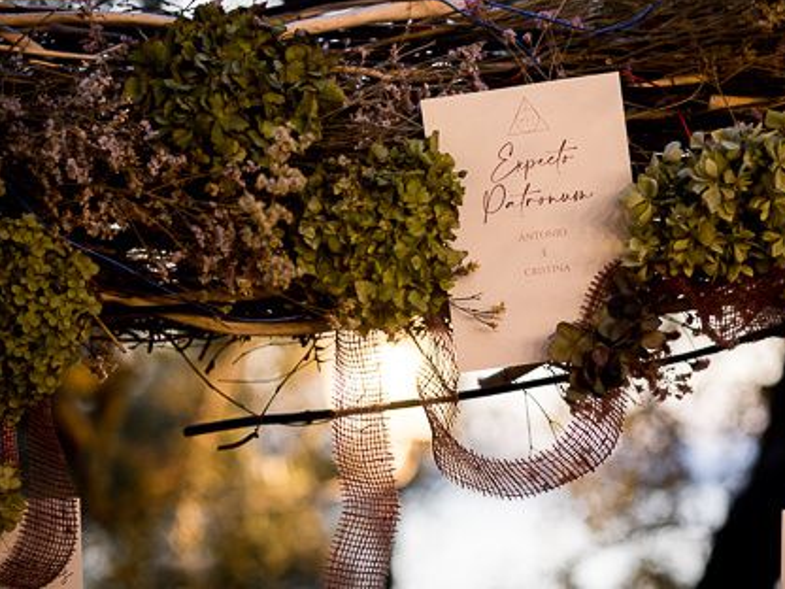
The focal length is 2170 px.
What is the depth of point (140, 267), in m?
1.478
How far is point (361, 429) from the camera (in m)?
1.498
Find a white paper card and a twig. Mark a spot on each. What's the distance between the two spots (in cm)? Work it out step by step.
White paper card: at (534, 206), depth ≈ 144.5 cm
Twig: at (440, 399), depth ≈ 147.5 cm
Difference across the image ≈ 14.6 cm
Depth difference = 147.5 - 144.5 = 3.0 cm
Straight-line distance = sqrt(difference across the image^2 + depth difference^2) = sqrt(14.6^2 + 3.0^2) = 14.9 cm
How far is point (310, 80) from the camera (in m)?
1.408
